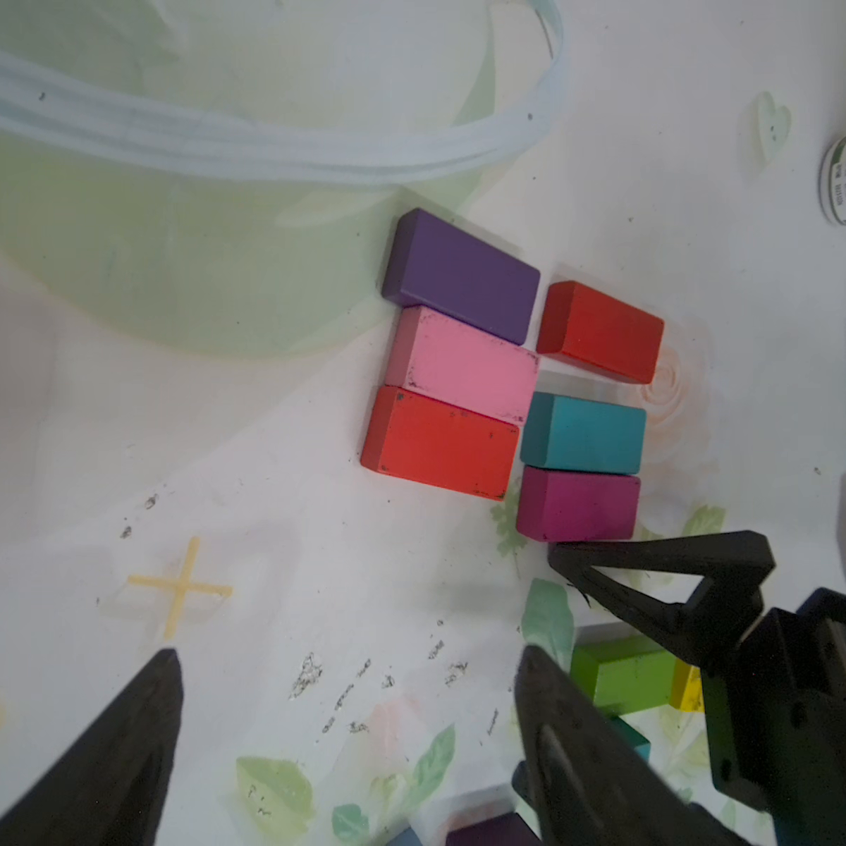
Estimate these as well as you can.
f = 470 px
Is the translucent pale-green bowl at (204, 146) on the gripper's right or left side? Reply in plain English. The translucent pale-green bowl at (204, 146) is positioned to the gripper's left.
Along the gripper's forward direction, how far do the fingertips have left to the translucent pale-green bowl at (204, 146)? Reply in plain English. Along the tool axis, the translucent pale-green bowl at (204, 146) sits beyond the tool tip by 105 millimeters.
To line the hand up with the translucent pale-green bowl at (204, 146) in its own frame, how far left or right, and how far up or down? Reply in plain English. In the end effector's frame, pointing the fingers straight at the translucent pale-green bowl at (204, 146) calls for a shift of 47 millimeters to the left and 90 millimeters up.
